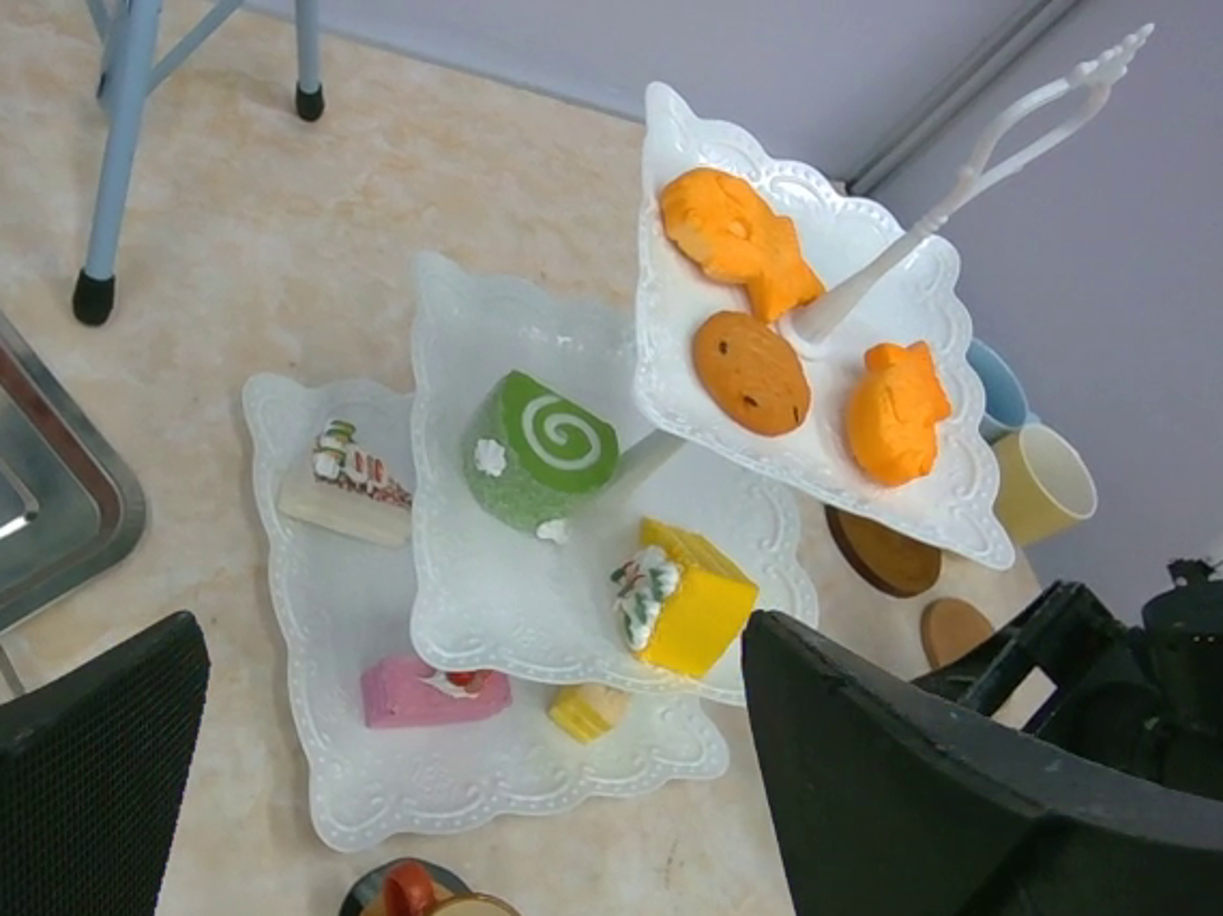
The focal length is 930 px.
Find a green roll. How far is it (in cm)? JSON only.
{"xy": [539, 442], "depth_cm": 36.2}
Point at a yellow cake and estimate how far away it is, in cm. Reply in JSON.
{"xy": [698, 601], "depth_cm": 35.2}
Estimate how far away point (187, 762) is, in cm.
14.0
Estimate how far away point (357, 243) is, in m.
0.599
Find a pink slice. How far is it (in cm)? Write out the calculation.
Position in the image: (423, 693)
Opposite edges: (364, 694), (509, 685)
Apparent size = sqrt((509 - 364)^2 + (694 - 685)^2) = 145 px
Real size ≈ 7.1 cm
Distance = focal length * real size / apparent size = 930 * 7.1 / 145 = 45.5 cm
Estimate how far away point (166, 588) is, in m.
0.436
